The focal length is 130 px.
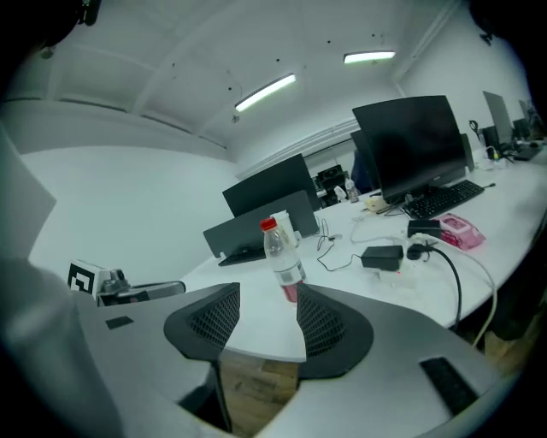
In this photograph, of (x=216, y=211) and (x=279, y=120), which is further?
(x=279, y=120)

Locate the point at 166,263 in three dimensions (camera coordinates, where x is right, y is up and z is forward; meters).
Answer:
(-1.310, -0.529, 1.300)

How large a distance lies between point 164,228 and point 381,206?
2175 mm

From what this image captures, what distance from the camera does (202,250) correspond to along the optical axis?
5.965 ft

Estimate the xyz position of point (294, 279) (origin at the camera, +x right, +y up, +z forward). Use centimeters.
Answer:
(4.6, -11.8, 24.3)

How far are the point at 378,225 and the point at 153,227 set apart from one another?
210.8 cm

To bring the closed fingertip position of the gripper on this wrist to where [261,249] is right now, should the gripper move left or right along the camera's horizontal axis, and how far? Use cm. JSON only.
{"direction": "left", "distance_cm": 5.6}

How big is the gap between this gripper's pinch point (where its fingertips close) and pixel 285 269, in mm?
143

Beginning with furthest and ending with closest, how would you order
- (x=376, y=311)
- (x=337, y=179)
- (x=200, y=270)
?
(x=337, y=179) > (x=200, y=270) > (x=376, y=311)

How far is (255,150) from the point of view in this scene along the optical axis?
10.590 ft

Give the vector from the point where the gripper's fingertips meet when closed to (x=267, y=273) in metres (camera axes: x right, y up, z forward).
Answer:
(-0.008, -0.164, 0.400)

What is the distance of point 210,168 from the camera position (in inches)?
99.62

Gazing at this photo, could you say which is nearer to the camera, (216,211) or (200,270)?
(200,270)

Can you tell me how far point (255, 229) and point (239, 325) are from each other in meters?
0.54

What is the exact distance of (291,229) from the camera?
2.025 feet

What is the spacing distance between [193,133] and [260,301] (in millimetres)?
3500

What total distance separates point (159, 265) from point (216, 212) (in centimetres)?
134.9

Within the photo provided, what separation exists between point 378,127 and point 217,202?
255.2cm

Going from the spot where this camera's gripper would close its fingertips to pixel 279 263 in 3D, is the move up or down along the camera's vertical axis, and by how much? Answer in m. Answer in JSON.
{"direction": "down", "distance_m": 0.028}

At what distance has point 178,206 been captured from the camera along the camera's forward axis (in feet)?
5.51

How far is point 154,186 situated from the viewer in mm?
1403

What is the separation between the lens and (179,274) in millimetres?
1402

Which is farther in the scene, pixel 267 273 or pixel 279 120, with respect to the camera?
pixel 279 120

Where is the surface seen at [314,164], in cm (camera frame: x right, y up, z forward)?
(112.8, 145.5, 311.8)

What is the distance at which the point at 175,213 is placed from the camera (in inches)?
63.62

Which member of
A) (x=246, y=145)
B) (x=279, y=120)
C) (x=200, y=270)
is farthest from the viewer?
(x=246, y=145)

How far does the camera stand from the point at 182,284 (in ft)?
0.57
